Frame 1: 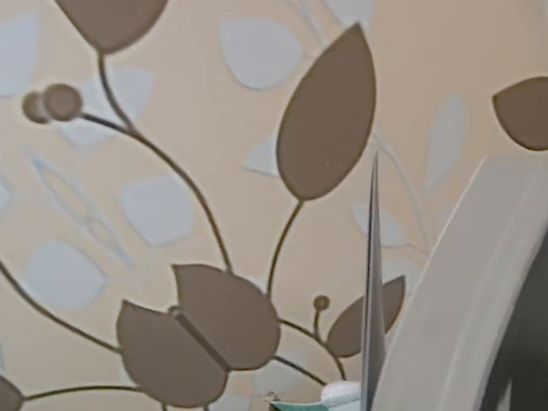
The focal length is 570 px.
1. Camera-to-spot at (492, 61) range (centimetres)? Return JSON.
{"estimate_cm": 54.1}
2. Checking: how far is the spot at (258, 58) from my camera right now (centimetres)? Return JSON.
{"estimate_cm": 51.9}
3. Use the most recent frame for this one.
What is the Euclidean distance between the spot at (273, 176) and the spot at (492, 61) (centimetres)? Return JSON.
{"estimate_cm": 23.5}
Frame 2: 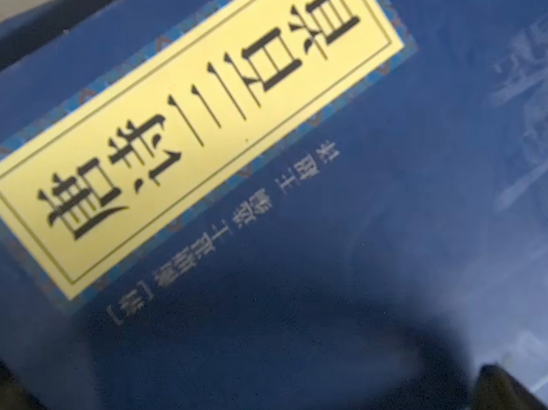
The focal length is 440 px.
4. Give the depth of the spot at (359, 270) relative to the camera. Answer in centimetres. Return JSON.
{"estimate_cm": 11.0}
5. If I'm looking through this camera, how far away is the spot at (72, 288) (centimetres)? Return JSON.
{"estimate_cm": 10.0}
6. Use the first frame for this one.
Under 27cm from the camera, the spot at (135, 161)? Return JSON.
{"estimate": false}
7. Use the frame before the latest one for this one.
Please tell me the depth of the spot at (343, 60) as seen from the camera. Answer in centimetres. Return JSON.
{"estimate_cm": 52.6}
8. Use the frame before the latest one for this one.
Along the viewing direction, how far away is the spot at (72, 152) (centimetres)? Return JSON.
{"estimate_cm": 52.6}
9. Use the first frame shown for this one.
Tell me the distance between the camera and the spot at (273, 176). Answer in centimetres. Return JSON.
{"estimate_cm": 55.0}
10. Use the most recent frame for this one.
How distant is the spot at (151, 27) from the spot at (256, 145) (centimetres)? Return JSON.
{"estimate_cm": 3.5}
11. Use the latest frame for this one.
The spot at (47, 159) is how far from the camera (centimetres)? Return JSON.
{"estimate_cm": 9.3}
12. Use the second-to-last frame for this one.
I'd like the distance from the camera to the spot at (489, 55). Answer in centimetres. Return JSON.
{"estimate_cm": 53.9}
